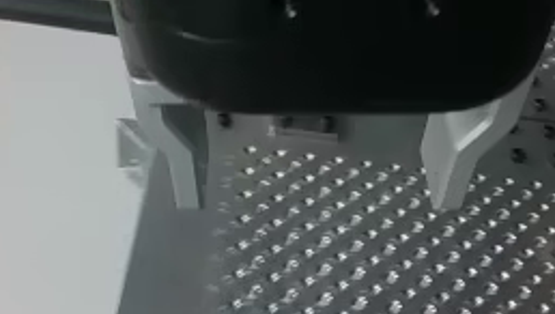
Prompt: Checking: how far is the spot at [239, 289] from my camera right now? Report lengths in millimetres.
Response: 365 millimetres.

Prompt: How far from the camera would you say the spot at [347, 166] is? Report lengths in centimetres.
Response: 44.3 centimetres.

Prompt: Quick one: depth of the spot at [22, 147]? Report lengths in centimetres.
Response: 100.1 centimetres.

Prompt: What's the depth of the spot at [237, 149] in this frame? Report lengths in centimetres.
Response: 44.0 centimetres.

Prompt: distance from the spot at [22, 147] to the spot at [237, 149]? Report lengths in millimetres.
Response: 669 millimetres.

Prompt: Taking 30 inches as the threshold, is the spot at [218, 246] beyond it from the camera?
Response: Nope.

